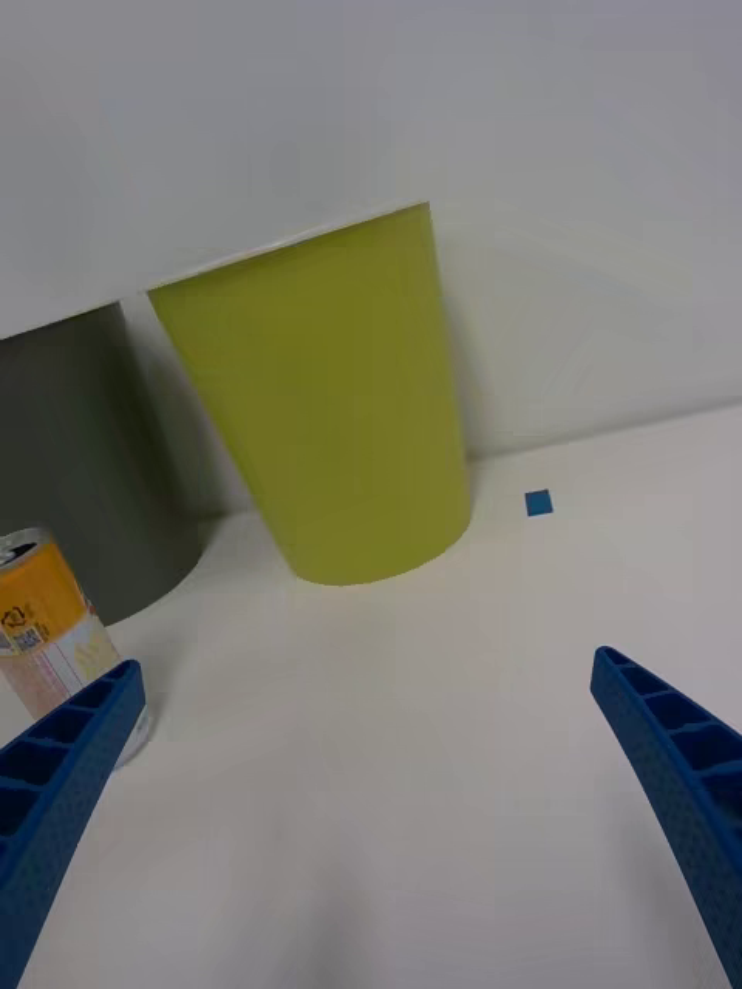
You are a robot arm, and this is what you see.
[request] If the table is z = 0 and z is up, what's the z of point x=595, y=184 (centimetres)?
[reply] 20.4 centimeters
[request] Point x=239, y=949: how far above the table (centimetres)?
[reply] 0.0 centimeters
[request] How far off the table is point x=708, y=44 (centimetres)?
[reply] 26.8 centimeters
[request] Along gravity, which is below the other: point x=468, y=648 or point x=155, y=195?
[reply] point x=468, y=648
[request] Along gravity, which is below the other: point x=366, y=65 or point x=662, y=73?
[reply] point x=662, y=73
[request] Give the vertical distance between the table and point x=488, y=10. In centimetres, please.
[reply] 33.3 centimeters
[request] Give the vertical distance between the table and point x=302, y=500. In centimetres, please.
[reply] 7.4 centimeters
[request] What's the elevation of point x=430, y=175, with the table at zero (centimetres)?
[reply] 24.4 centimeters
